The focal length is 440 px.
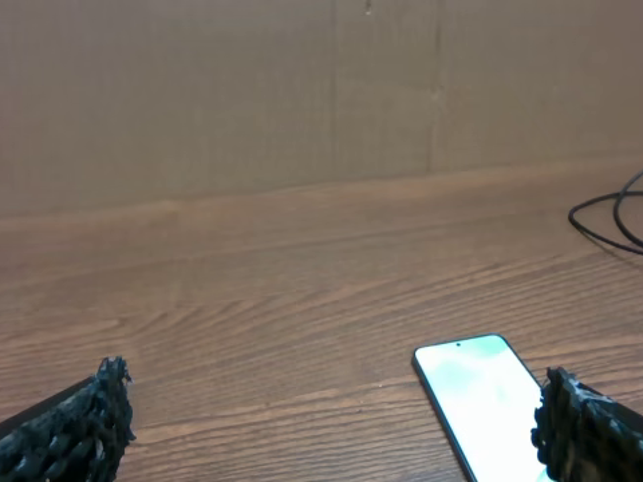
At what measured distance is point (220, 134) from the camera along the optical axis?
57.9 cm

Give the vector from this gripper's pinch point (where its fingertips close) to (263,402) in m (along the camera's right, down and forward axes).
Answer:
(-0.043, 0.077, 0.206)

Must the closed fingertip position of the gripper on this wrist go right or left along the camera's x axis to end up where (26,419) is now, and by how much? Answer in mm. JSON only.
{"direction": "left", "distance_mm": 50}

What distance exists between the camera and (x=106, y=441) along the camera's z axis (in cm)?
8.9

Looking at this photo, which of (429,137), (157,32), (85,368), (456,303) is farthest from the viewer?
(429,137)

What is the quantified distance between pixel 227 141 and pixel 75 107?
0.594ft

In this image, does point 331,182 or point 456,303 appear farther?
point 331,182

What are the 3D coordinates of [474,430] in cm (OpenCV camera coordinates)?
(9.6, 11.8, 26.5)

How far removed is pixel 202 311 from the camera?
39.2cm

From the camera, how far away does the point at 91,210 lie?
58.3cm

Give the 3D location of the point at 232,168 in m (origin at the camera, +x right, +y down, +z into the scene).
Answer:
(-0.121, -0.100, 0.603)

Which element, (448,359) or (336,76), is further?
(336,76)

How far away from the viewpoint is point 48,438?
0.072 metres

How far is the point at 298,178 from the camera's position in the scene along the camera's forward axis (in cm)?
62.6

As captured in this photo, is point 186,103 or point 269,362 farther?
point 186,103

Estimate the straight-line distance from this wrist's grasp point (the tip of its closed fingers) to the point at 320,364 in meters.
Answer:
0.240

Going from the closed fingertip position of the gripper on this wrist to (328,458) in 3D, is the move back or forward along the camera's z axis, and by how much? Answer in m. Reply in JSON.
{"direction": "forward", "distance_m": 0.167}

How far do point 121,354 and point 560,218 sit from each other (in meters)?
0.490

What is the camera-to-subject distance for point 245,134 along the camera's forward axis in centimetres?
58.5

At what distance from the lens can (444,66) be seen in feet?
1.934

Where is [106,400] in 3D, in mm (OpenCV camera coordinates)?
(-43, 32, 89)

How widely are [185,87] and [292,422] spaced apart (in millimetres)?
432

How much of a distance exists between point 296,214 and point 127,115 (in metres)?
0.243

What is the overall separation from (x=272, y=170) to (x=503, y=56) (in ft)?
1.183

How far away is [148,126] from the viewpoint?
560 mm

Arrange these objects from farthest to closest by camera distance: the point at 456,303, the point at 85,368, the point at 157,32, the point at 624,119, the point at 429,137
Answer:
the point at 624,119 > the point at 429,137 > the point at 157,32 > the point at 456,303 > the point at 85,368

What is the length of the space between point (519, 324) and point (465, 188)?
28.7 centimetres
